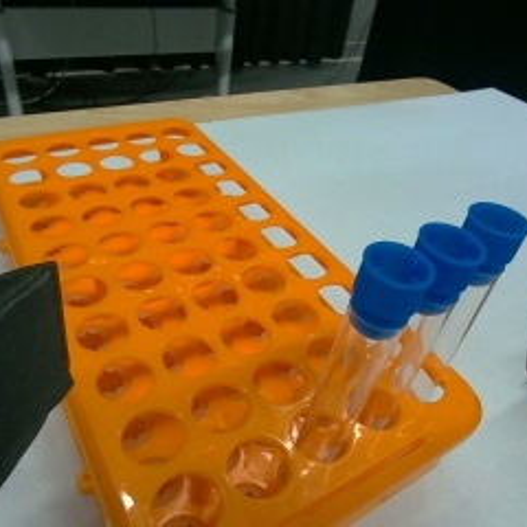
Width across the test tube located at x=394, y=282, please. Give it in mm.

15 millimetres.

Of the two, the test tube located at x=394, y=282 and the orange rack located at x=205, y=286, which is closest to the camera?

The test tube.

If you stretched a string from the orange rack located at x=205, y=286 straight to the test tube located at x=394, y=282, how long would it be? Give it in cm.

10.5 centimetres.

